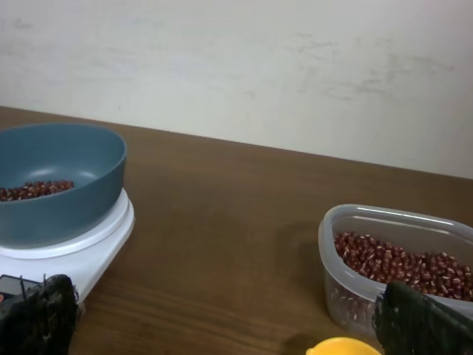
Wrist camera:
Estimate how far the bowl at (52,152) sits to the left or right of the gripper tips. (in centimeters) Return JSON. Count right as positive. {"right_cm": -21.6}
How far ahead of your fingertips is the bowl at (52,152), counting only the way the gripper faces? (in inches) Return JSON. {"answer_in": 11.3}
